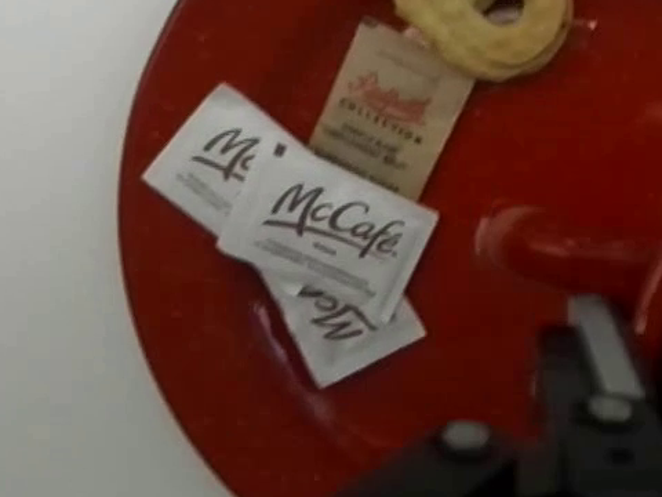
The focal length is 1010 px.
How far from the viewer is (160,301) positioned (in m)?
0.351

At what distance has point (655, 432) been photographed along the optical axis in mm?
121

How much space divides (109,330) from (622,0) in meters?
0.210

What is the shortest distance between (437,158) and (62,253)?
0.140 meters

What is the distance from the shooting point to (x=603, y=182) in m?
0.318

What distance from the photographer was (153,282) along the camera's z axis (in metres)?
0.350

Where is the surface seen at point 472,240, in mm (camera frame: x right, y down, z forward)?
(47, -3, 332)

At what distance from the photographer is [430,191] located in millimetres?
333

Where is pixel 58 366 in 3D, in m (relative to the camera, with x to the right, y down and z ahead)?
(-0.098, 0.043, 0.381)

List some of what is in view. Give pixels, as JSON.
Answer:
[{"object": "ring-shaped biscuit", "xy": [487, 11]}]

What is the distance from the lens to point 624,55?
0.309 metres

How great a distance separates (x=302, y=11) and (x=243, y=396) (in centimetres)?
13.1

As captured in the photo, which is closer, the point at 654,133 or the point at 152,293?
the point at 654,133

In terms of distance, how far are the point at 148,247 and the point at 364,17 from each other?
0.345ft

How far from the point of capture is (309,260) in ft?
1.104

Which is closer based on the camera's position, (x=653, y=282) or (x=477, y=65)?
(x=653, y=282)

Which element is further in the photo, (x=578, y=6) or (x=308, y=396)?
(x=308, y=396)

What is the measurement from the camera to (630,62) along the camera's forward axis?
30.9 centimetres
